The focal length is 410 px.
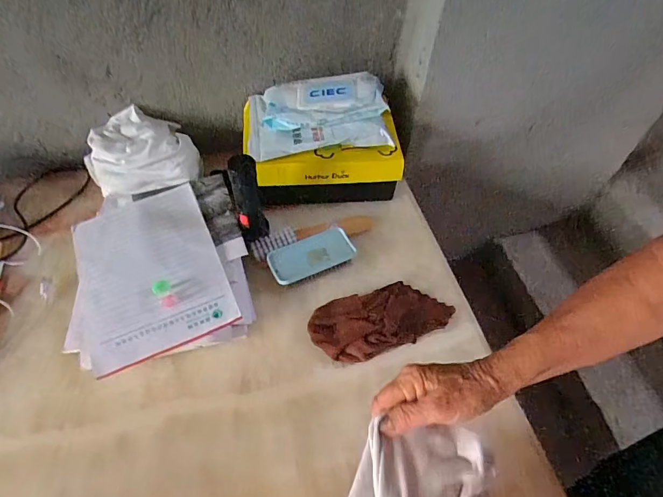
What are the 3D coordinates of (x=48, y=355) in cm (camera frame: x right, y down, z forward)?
(-37.6, 14.2, 55.0)

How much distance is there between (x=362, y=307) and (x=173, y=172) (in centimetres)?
38.6

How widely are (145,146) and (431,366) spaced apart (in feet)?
1.859

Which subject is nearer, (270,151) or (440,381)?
(440,381)

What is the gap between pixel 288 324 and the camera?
1.928 ft

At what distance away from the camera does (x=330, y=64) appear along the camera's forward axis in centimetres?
75.6

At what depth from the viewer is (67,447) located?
487 mm

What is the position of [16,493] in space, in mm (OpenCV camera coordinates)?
(-346, 270, 456)

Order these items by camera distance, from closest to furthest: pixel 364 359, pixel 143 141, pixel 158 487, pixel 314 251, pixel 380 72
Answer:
pixel 158 487
pixel 364 359
pixel 314 251
pixel 143 141
pixel 380 72

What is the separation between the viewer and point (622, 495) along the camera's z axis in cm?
56.7

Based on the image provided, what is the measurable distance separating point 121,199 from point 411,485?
58.4 cm

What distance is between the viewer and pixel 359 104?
0.636 meters

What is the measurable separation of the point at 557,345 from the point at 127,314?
0.503 metres

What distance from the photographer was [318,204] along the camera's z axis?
71.0cm

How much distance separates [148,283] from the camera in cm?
57.3

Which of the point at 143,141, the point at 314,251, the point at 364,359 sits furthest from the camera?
the point at 143,141

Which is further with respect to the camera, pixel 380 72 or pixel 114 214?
pixel 380 72

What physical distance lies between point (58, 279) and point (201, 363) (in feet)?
0.819

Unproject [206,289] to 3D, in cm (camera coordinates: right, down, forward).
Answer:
(-17.1, 5.6, 56.5)

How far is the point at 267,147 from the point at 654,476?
70.7 cm

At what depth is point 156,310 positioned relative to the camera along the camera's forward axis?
550 mm

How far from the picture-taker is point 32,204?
718 mm

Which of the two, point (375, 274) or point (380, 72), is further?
point (380, 72)
